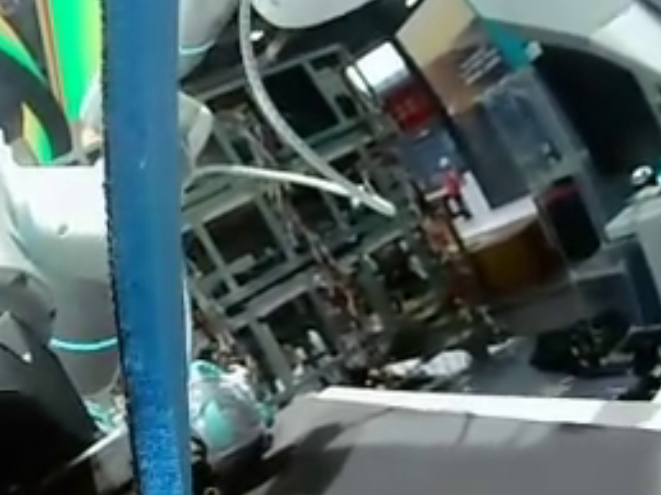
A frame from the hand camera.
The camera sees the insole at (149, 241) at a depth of 58 millimetres.
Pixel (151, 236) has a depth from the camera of 58 millimetres.
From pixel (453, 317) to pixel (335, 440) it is 2680 millimetres.
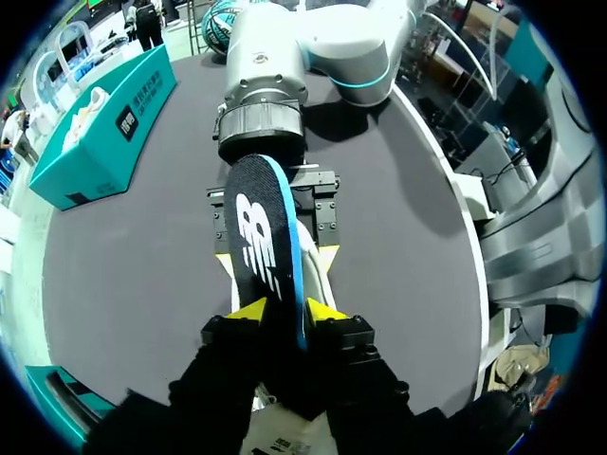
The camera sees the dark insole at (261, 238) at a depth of 109 millimetres.
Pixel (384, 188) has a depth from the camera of 290 millimetres.
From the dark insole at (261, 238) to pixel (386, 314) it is 205 millimetres.
